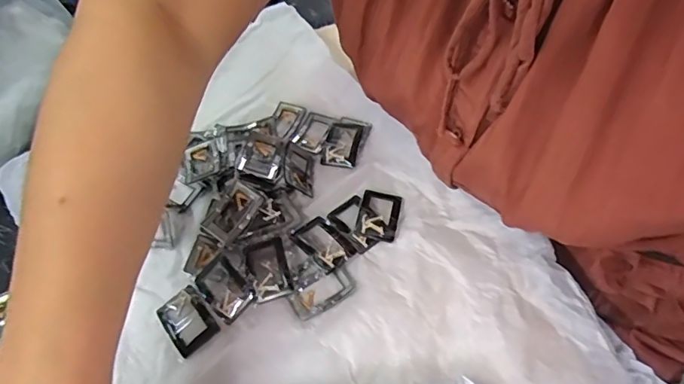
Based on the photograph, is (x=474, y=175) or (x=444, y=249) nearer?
(x=474, y=175)

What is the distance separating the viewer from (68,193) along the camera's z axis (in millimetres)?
217

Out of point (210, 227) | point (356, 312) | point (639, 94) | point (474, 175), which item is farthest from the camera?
point (210, 227)

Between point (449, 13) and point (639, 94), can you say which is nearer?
point (639, 94)

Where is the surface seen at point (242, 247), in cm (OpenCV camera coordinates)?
(-6.9, 3.9, 34.1)

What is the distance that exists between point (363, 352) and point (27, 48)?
41.3 cm

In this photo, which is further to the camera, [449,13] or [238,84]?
[238,84]

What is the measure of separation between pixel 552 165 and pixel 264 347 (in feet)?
0.650

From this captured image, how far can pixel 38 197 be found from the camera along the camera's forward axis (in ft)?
0.731

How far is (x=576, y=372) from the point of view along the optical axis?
0.904 feet

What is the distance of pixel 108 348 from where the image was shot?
21.6 centimetres

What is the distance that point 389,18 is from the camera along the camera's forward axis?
0.884 feet

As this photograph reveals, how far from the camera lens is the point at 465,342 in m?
0.291

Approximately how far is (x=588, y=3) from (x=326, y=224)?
21.9 cm

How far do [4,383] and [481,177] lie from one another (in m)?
0.242

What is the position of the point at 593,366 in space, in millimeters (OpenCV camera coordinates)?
(142, 99, 276)

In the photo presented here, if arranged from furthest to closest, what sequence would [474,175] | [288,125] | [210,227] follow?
[288,125], [210,227], [474,175]

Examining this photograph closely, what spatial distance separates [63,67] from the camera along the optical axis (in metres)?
0.239

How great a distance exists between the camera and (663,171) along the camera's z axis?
214mm

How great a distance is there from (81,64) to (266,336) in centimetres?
18.6

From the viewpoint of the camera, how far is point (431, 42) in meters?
0.250

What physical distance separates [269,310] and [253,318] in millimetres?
11

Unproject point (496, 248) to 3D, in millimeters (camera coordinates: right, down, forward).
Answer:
(104, 38, 328)
